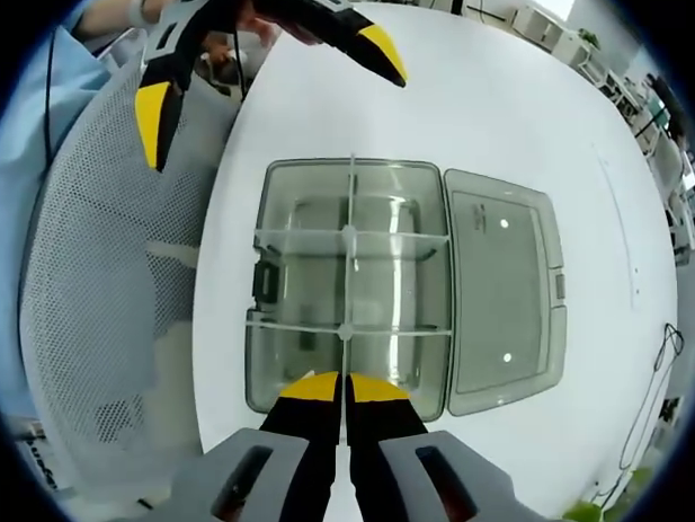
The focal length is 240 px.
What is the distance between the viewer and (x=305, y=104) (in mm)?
223

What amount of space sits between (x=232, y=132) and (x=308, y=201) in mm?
139

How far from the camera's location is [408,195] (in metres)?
0.175

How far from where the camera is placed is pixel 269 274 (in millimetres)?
152

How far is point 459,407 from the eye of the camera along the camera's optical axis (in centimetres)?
11.6

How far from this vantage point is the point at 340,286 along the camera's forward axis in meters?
0.175

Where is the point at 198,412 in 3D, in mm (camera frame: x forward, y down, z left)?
(154, 137, 135)

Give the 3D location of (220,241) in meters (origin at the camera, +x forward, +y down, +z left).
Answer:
(0.189, -0.018, 0.112)

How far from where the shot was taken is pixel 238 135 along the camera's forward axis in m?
0.217

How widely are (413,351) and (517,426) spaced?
142 mm

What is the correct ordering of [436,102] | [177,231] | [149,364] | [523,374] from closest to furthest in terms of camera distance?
[523,374] < [149,364] < [177,231] < [436,102]

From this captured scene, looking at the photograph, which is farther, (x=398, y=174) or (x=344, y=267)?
(x=344, y=267)

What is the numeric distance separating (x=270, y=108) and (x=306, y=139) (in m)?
0.077

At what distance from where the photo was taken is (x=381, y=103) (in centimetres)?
21.9

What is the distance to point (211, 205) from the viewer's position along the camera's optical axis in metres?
0.198

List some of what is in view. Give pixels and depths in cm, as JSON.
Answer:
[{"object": "box", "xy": [300, 364], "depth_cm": 16.3}]

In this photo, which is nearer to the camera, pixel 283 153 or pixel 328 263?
pixel 328 263

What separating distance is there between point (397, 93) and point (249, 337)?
0.925 ft
